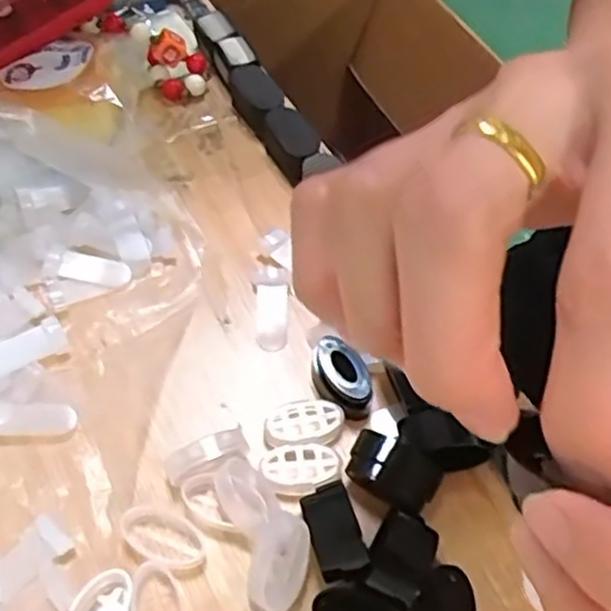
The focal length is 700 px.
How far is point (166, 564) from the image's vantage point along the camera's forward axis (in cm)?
25.5

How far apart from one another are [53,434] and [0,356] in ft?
0.136

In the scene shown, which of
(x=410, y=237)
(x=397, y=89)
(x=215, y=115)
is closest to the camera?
(x=410, y=237)

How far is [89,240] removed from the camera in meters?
0.328

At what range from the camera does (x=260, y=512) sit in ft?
0.860

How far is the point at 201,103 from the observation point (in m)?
0.385

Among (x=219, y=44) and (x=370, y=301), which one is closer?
(x=370, y=301)

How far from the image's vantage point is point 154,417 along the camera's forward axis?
0.290m

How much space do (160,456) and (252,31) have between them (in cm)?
78.1

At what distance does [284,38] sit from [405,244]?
91.8 cm

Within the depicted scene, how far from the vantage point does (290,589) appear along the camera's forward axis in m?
0.246

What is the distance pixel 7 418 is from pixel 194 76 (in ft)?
0.692

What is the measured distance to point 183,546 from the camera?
26.2 centimetres

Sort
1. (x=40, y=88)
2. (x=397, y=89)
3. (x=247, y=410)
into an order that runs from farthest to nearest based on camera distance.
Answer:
(x=397, y=89), (x=40, y=88), (x=247, y=410)

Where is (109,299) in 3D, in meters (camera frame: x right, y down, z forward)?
(-0.090, -0.003, 0.317)

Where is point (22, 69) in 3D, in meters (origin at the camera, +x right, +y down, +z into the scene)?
(-0.143, -0.119, 0.340)

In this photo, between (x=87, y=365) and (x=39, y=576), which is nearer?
(x=39, y=576)

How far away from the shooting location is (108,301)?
0.316 m

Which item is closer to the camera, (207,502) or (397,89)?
(207,502)

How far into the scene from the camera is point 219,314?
316 mm

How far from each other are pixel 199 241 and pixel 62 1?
0.145 metres

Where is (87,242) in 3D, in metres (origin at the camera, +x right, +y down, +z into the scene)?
(-0.105, -0.030, 0.327)

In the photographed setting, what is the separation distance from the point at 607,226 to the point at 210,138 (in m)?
0.275
